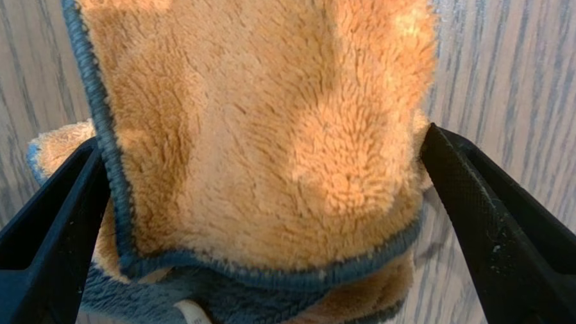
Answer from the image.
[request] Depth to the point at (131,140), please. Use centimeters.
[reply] around 7.7 centimeters
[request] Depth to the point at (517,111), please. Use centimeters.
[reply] around 15.8 centimeters
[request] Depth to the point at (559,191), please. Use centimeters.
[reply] around 17.7 centimeters
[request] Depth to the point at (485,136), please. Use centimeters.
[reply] around 15.9 centimeters
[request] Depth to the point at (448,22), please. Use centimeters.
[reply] around 14.0 centimeters
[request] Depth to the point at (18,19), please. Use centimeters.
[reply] around 11.5 centimeters
